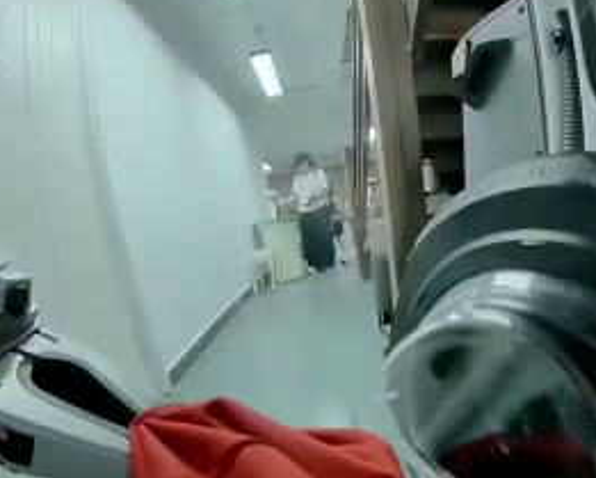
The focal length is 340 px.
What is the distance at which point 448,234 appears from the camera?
0.281 m

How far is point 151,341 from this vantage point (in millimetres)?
1614

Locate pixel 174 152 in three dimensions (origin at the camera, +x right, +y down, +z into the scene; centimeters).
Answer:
(-83.3, -60.8, 248.1)

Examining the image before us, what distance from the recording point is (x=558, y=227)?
18.1 centimetres

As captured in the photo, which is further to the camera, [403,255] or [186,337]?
[186,337]

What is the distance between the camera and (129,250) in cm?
167.5

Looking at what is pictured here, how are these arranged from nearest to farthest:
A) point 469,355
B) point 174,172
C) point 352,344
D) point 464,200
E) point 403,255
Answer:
point 469,355, point 464,200, point 403,255, point 352,344, point 174,172

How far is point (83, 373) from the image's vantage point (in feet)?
0.623

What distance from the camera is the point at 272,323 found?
2533 millimetres

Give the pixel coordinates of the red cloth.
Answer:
(261, 474)

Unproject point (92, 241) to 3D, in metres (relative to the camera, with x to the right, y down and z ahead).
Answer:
(-0.852, -0.033, 1.436)

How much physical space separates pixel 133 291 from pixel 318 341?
1.027 meters

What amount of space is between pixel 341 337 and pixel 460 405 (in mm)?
1824

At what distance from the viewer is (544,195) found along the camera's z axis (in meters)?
0.192

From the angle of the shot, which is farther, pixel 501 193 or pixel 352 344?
pixel 352 344

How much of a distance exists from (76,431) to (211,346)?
2.269 meters

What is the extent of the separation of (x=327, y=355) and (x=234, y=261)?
6.214 feet

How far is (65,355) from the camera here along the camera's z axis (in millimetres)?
185
